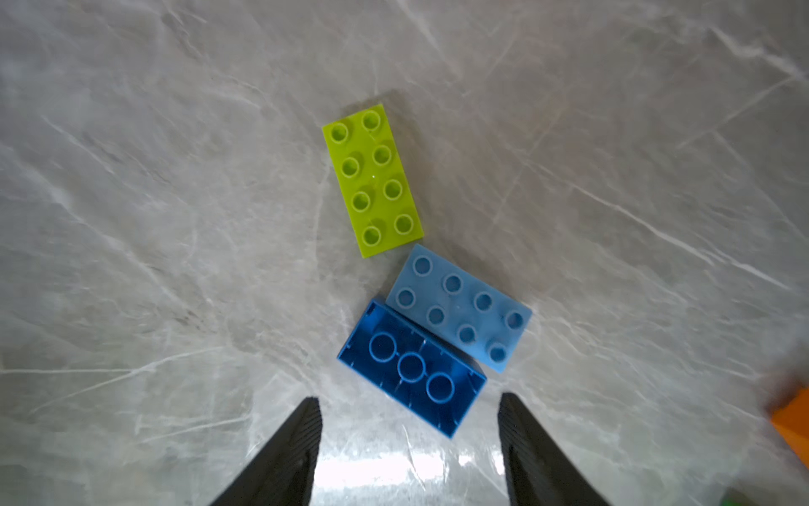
How far are the gripper fingertips from the lime brick near 363,153?
[1] 0.11 meters
[2] 0.07 meters
[3] 0.15 meters
Answer: 1
